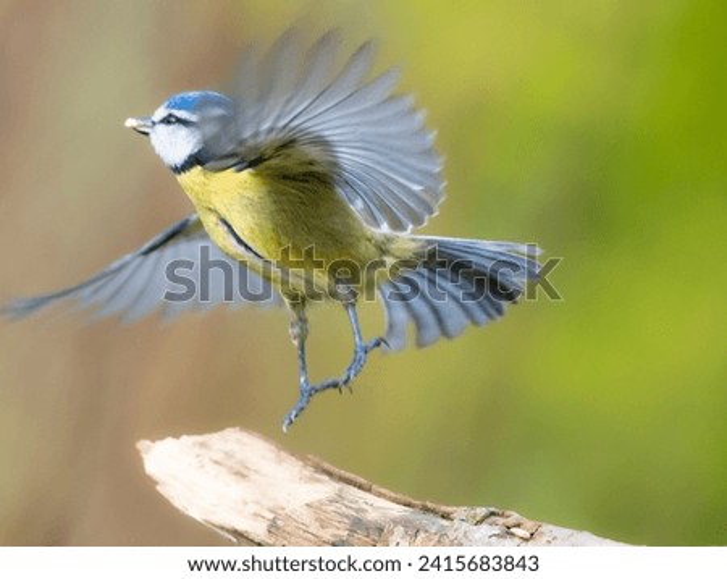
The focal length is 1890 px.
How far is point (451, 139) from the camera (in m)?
0.528
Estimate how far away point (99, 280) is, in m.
0.507
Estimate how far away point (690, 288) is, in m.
0.534
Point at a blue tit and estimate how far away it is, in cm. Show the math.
Position in the image: (307, 211)
Opposite edges: (128, 123), (530, 254)
Apparent size = sqrt((530 - 128)^2 + (254 - 123)^2) = 423 px
True size: about 10.7 cm
Depth = focal length * true size / apparent size = 1890 * 10.7 / 423 = 47.8 cm
